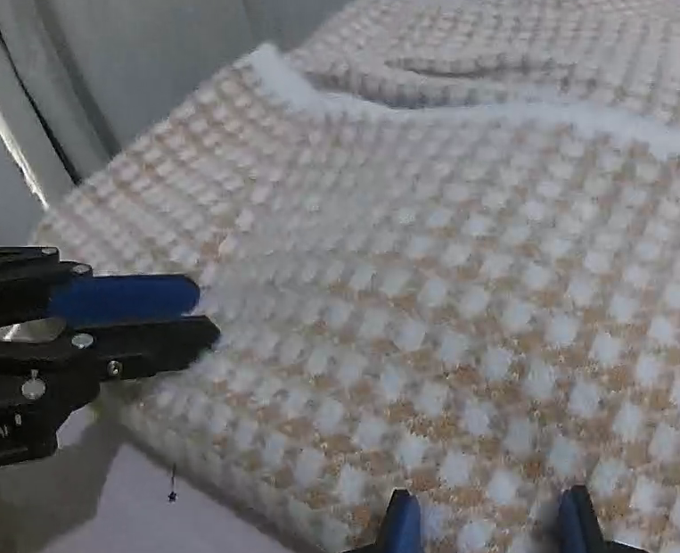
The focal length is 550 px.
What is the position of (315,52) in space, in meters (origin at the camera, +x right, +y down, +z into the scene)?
(-0.022, -0.135, 0.313)

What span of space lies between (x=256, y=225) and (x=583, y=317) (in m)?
0.142

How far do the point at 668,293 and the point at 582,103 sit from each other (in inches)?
4.37

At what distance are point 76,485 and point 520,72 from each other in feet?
0.882

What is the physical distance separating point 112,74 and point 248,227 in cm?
120.6

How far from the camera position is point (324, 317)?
162 millimetres

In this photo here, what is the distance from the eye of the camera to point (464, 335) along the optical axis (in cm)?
13.3

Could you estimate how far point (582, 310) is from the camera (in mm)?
127

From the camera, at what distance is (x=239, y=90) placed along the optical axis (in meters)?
0.290

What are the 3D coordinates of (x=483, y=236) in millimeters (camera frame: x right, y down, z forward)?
(41, -12, 153)

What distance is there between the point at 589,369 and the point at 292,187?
15.1 centimetres

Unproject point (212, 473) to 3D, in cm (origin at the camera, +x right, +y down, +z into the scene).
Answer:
(-4.2, 5.8, 15.9)

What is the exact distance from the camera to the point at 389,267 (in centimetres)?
16.0

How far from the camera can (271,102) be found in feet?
0.905

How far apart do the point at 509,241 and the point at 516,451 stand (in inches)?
2.40

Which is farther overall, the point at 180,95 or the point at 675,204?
the point at 180,95

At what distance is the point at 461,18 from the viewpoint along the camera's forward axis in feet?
1.035

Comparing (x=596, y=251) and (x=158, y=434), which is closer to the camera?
(x=596, y=251)

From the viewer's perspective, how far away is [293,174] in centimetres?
23.6

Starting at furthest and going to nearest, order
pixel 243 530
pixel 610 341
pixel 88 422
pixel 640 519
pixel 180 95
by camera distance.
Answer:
1. pixel 180 95
2. pixel 88 422
3. pixel 243 530
4. pixel 610 341
5. pixel 640 519

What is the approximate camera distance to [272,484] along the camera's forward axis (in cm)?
14.2

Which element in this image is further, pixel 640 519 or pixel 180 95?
pixel 180 95

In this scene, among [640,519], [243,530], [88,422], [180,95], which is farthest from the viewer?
[180,95]
